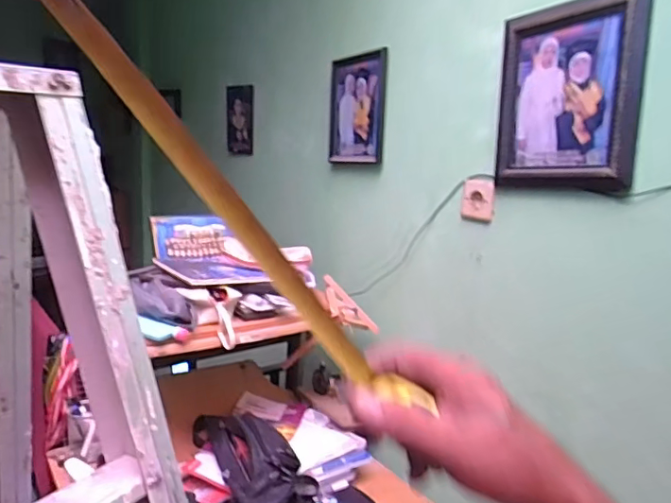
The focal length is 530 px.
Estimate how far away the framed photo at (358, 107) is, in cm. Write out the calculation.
Edge pixels: (359, 54), (356, 164)
True size ≈ 29.7 cm
Size in pixels = √((359 - 356)² + (164 - 54)²) = 110 px
Distance = focal length · true size / size in pixels = 530 · 29.7 / 110 = 143.1 cm
